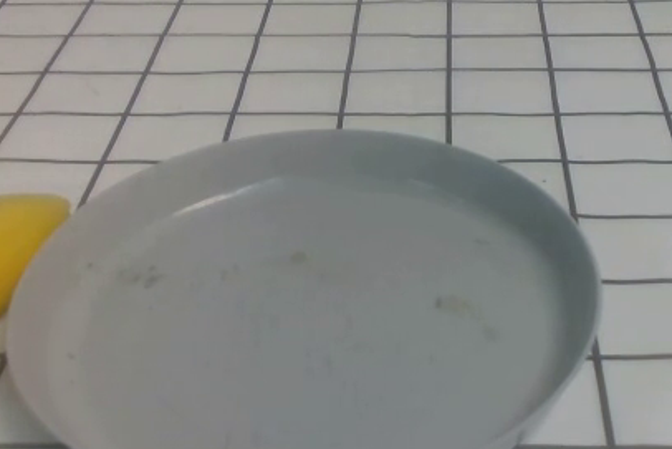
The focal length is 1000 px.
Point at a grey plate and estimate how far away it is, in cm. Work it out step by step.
Pixel: (305, 340)
Edge pixels: (7, 327), (595, 327)
Apparent size = 595 - 7 = 588 px
Actual size ~ 19.1 cm
Depth = focal length * actual size / apparent size = 1000 * 19.1 / 588 = 32.5 cm
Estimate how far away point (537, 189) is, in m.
0.387
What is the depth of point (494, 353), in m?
0.341
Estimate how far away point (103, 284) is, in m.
0.366
